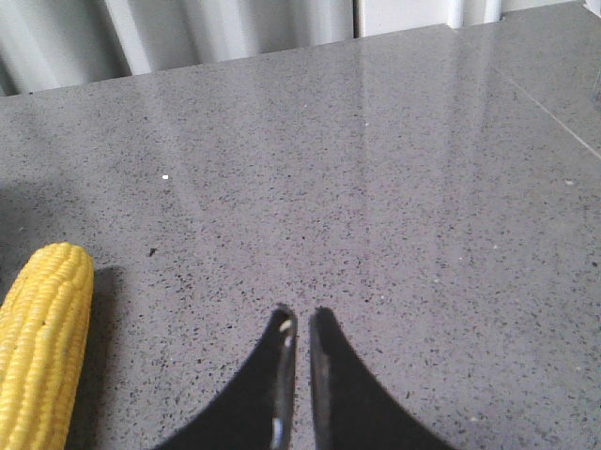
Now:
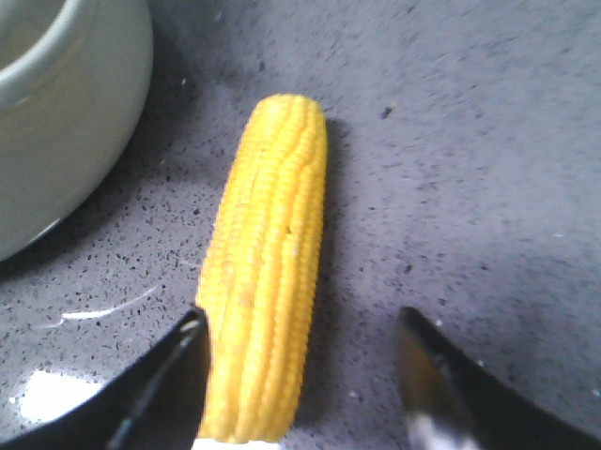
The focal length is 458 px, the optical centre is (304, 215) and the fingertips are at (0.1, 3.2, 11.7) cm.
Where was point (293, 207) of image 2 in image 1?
[49, 307]
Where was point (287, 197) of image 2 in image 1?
[44, 301]
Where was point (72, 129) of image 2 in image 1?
out of view
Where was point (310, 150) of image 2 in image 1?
[70, 272]
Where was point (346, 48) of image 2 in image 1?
[121, 223]
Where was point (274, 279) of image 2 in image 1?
[26, 357]
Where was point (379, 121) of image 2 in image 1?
[147, 258]
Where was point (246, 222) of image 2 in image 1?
[5, 325]
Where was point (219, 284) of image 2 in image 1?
out of view
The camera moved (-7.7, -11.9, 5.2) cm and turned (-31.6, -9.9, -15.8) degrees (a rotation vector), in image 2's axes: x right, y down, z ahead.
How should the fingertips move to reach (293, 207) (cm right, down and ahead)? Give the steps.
Match in image 1: (49, 307)
Lens distortion: small
Corrected for the turn = (49, 307) rotated by (31.6, 9.9, 15.8) degrees = (149, -13)
Shift in y = -13 - 207 = -220 px
Pixels from centre = -13 - 215 = -228 px
Depth = (focal length * move down - pixels from centre * move ahead) / shift = (458 * (-11.9) - (-228) * 5.2) / (-220) = (-5450.2 - (-1185.6)) / (-220) = -4264.6 / (-220) = 19.4 cm
Right of the camera = (x - centre x) * depth / focal length = (293 - 304) * 19.4 / 458 = -0.5 cm
Down from the camera = (y - centre y) * depth / focal length = (207 - 215) * 19.4 / 458 = -0.3 cm
Offset = (right, down, depth) - fingertips = (-0.5, -0.3, 19.4) - (0.1, 3.2, 11.7) = (-0.6, -3.5, 7.7) cm
Between the fingers? no
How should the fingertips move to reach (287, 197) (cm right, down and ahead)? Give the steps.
Match in image 1: (44, 301)
Lens distortion: small
Corrected for the turn = (44, 301) rotated by (31.6, 9.9, 15.8) degrees = (145, -21)
Shift in y = -21 - 197 = -218 px
Pixels from centre = -21 - 215 = -236 px
Depth = (focal length * move down - pixels from centre * move ahead) / shift = (458 * (-11.9) - (-236) * 5.2) / (-218) = (-5450.2 - (-1227.2)) / (-218) = -4223 / (-218) = 19.4 cm
Right of the camera = (x - centre x) * depth / focal length = (287 - 304) * 19.4 / 458 = -0.7 cm
Down from the camera = (y - centre y) * depth / focal length = (197 - 215) * 19.4 / 458 = -0.8 cm
Offset = (right, down, depth) - fingertips = (-0.7, -0.8, 19.4) - (0.1, 3.2, 11.7) = (-0.8, -4.0, 7.7) cm
Between the fingers? no
